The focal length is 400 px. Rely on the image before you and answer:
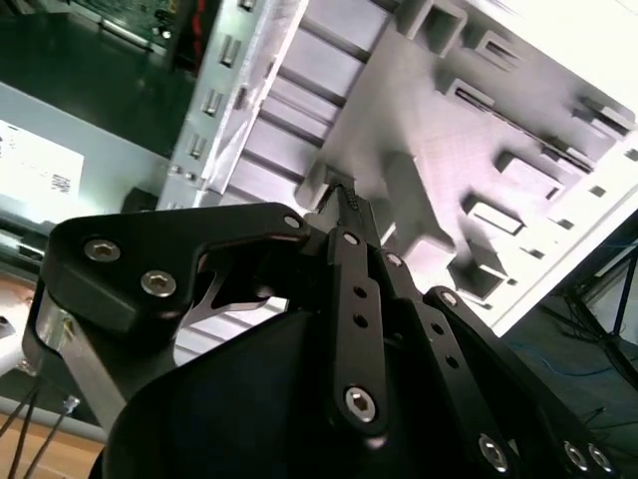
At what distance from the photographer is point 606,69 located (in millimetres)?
304

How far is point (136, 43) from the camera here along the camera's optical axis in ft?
0.991

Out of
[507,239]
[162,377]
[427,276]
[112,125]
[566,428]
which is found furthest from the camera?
[507,239]

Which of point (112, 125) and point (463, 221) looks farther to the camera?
point (463, 221)

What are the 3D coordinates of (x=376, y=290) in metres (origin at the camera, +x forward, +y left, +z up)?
(0.101, -0.015, -0.014)

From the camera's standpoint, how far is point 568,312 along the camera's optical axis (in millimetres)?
1376

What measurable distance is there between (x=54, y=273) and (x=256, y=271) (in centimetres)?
5.1

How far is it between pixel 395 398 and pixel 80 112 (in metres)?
0.196

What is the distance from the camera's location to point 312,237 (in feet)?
0.415

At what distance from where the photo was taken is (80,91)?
207 mm

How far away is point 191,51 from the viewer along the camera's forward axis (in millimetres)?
167

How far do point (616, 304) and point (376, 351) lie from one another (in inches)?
57.68

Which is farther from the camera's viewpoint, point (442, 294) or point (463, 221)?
point (463, 221)

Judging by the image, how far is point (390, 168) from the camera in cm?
35.0

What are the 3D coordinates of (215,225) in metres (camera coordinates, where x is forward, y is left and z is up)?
(0.100, 0.026, 0.003)

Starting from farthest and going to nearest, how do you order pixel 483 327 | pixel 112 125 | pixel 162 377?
pixel 112 125, pixel 483 327, pixel 162 377

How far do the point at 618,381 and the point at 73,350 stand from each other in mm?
2217

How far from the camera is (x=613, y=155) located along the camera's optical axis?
34.1cm

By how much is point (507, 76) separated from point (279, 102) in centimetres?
18.3

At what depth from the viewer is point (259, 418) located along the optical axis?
0.064m

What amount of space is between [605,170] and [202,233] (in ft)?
1.266

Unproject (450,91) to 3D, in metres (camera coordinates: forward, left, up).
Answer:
(0.292, -0.098, 0.108)

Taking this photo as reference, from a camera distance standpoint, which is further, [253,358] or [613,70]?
[613,70]
